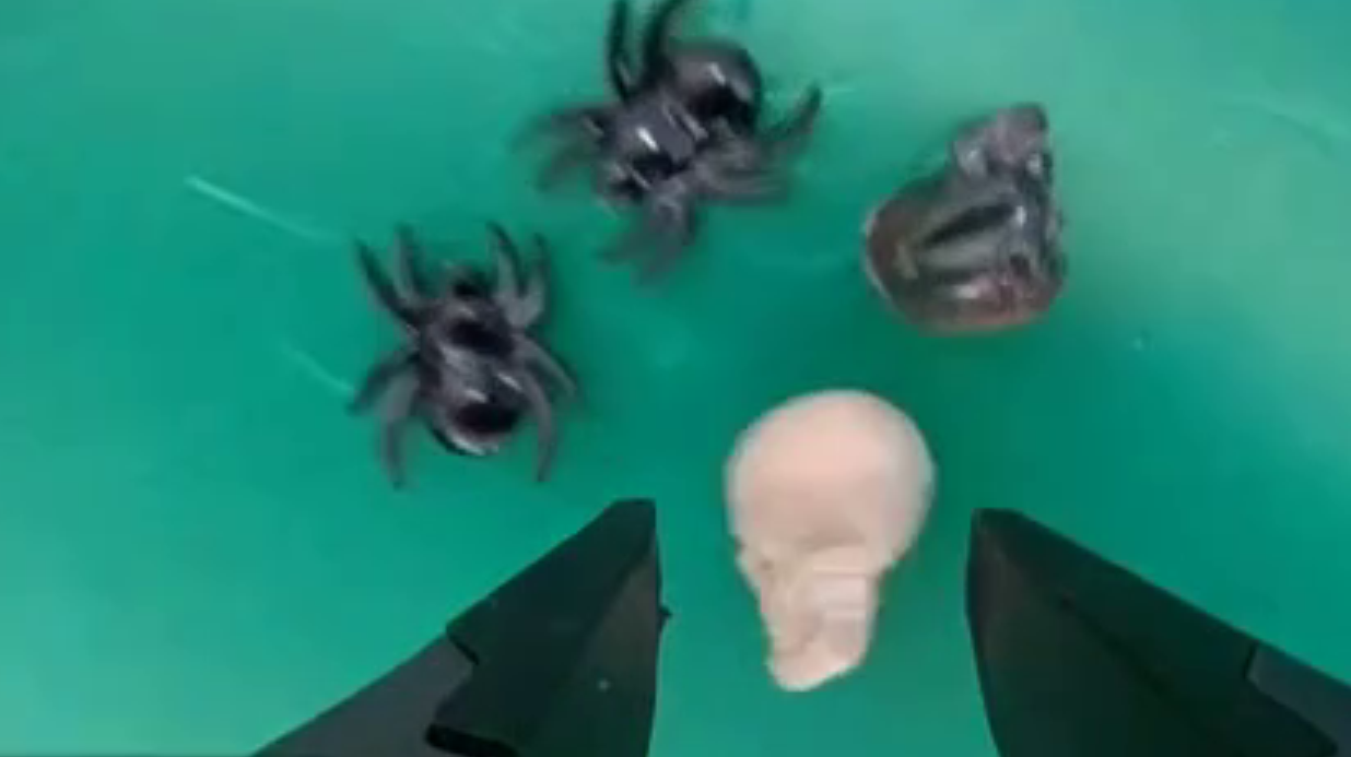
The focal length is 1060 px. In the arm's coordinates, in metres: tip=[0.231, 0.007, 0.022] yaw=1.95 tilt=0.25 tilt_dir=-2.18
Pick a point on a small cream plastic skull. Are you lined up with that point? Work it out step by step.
Small cream plastic skull: pixel (824, 529)
Going straight down, the gripper lands at: (826, 548)
Gap right in the image ≈ 0.000 m
Gap up in the image ≈ 0.003 m
Image right, in the arm's axes = (cos(yaw), sin(yaw)) = (cos(1.95), sin(1.95)) = (-0.370, 0.929)
Image up, in the arm's axes = (-sin(yaw), cos(yaw)) = (-0.929, -0.370)
Move = gap right * image right + gap up * image up = 0.000 * (-0.370, 0.929) + 0.003 * (-0.929, -0.370) = (-0.003, -0.001) m
Goal = tip + move = (0.231, 0.007) + (-0.003, -0.001) = (0.228, 0.006) m
Distance to move = sqrt((-0.003)^2 + (-0.001)^2) = 0.003 m
Lined up (within 0.02 m)? 0.003 < 0.02, so yes
